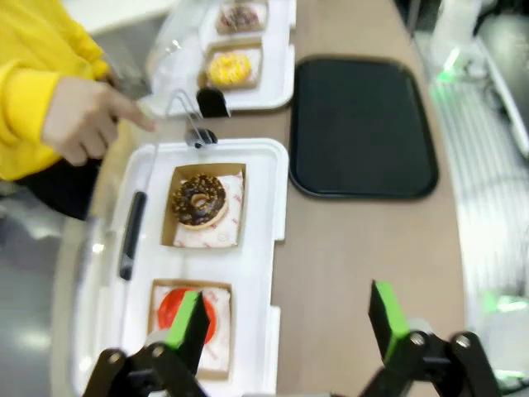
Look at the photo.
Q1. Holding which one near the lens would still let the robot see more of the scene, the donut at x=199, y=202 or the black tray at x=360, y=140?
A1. The donut.

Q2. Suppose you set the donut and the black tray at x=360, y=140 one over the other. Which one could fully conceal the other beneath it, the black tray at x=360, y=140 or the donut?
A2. The black tray.

